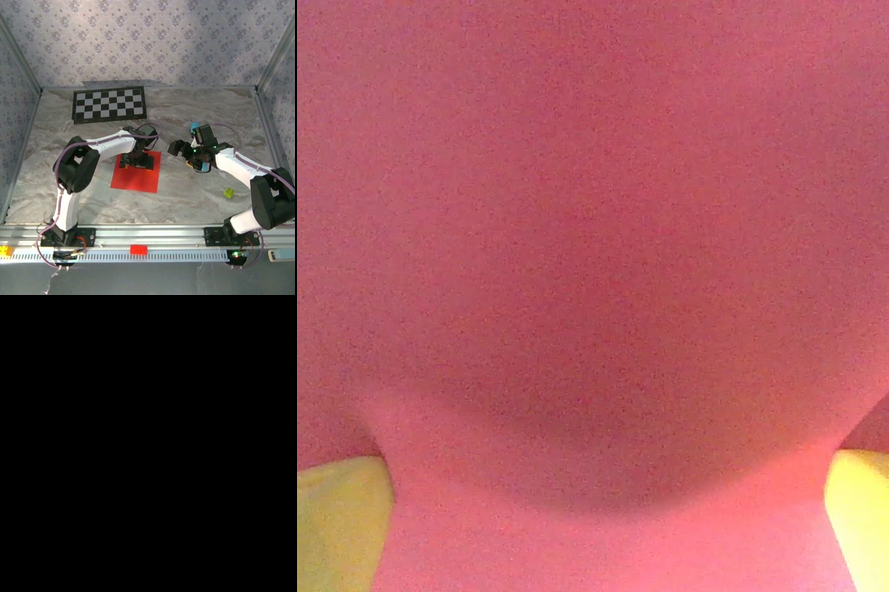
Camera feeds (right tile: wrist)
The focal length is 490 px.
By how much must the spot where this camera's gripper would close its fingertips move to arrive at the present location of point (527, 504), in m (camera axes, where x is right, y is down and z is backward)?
(-0.015, 0.005, -0.001)

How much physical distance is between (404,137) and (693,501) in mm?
80

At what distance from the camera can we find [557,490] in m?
0.092

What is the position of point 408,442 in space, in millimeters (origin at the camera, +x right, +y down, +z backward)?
(-33, 27, -88)

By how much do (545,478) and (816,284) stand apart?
0.059 metres

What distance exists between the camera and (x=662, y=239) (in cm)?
7.1

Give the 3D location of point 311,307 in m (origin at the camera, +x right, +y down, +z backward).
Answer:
(-0.045, 0.002, -0.077)

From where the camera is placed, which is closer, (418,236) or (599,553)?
(418,236)

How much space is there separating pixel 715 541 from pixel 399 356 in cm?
7.1

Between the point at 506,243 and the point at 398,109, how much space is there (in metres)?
0.023

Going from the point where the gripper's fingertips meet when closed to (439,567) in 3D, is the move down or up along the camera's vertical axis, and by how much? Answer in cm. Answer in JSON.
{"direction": "down", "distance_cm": 2.2}

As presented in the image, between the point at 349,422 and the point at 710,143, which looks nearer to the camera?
the point at 710,143

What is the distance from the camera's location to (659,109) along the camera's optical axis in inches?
2.51

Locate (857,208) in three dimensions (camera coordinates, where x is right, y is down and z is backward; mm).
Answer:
(38, -13, -69)

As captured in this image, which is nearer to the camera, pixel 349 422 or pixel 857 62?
pixel 857 62

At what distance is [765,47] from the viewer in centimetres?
6.1

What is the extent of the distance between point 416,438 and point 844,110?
86 mm

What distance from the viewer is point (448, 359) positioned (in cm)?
8.0

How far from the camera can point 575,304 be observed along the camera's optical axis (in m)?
0.076

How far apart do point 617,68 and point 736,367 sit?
0.049m

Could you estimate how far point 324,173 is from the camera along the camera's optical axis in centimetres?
6.8

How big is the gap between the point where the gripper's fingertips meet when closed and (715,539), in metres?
0.027

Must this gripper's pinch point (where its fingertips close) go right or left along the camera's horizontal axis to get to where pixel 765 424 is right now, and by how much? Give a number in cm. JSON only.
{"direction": "right", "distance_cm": 2.8}

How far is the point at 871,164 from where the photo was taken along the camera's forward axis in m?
0.066

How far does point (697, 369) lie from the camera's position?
0.263ft
